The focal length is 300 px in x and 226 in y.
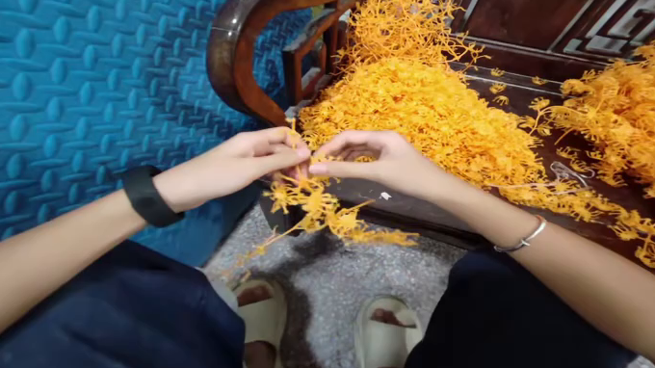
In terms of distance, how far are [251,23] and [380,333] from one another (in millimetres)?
600

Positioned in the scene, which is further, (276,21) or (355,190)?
(276,21)

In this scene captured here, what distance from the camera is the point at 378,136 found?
0.249 meters

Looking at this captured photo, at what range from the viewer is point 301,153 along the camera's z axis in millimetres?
255

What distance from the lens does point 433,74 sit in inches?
15.76

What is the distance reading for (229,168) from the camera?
0.222 metres

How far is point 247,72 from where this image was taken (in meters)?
0.242

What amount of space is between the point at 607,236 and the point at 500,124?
0.726 feet

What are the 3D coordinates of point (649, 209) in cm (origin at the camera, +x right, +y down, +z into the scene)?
(43.6, 4.4, 39.6)

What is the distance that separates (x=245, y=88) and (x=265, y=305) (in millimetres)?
485

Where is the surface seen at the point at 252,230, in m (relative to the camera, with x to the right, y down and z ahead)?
(-0.158, 0.123, 0.714)

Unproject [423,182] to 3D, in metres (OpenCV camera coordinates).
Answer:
(0.075, -0.003, 0.234)

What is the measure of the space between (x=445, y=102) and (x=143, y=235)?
0.472m

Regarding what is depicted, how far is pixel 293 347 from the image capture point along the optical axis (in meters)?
0.618

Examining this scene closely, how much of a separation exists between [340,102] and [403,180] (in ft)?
0.751

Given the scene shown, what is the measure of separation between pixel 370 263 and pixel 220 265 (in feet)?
0.982

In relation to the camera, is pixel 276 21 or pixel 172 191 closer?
pixel 172 191

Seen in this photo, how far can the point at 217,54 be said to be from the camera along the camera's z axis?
216mm

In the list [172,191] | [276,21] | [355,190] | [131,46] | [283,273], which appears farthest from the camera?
[283,273]

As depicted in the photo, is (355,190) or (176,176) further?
(355,190)

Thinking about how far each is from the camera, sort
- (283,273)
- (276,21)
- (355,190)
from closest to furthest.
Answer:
(355,190) → (276,21) → (283,273)

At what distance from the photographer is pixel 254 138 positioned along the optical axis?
23.8cm

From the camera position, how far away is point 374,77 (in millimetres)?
396
